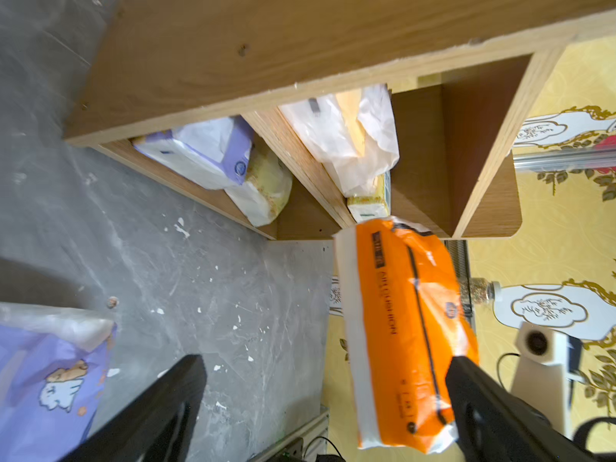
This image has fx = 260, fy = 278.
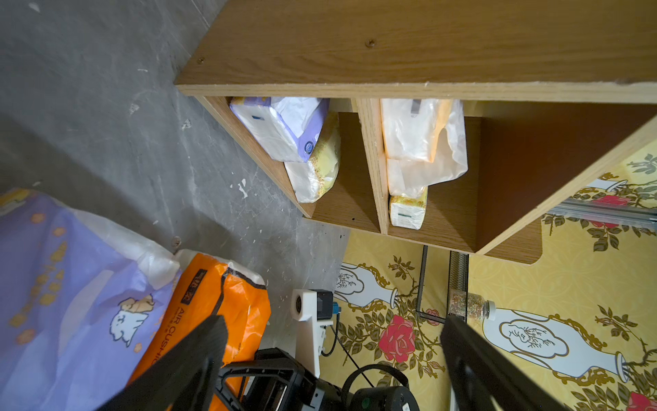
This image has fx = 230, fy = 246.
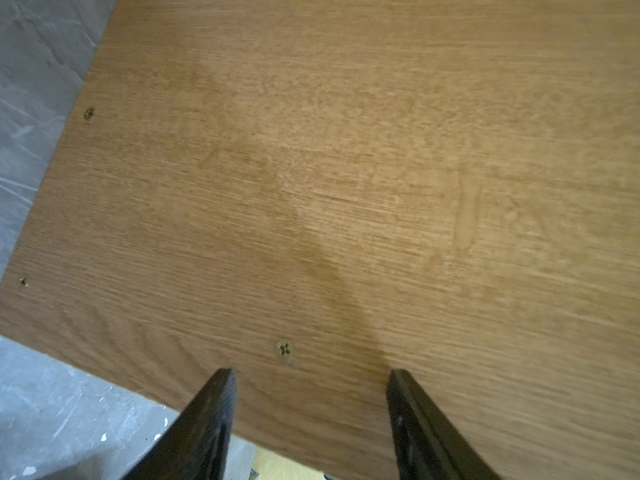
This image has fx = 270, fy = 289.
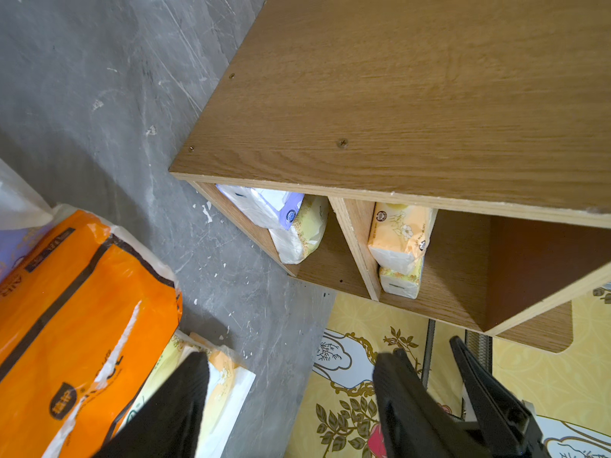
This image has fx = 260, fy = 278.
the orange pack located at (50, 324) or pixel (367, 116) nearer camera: The orange pack located at (50, 324)
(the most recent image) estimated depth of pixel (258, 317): 43.0 centimetres
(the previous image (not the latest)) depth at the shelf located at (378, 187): 11.6 centimetres
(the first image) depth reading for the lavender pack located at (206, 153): 24.5 centimetres
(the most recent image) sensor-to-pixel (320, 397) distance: 74.7 centimetres
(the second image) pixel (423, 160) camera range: 22.6 centimetres
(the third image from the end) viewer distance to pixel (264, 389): 24.1 centimetres
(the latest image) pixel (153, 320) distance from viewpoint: 16.4 centimetres
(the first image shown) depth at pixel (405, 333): 18.4 centimetres
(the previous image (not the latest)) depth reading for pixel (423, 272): 10.7 centimetres
